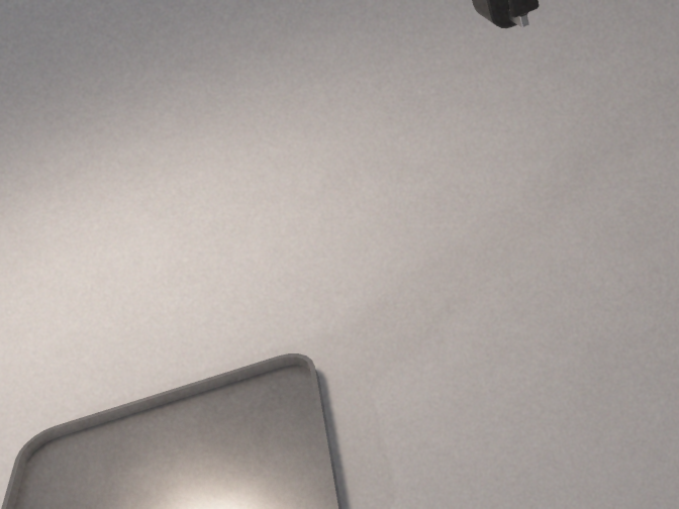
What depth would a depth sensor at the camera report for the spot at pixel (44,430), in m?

Close to 0.703 m.

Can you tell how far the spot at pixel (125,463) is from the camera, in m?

0.655 m.

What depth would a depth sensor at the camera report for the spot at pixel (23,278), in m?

Approximately 0.979 m.

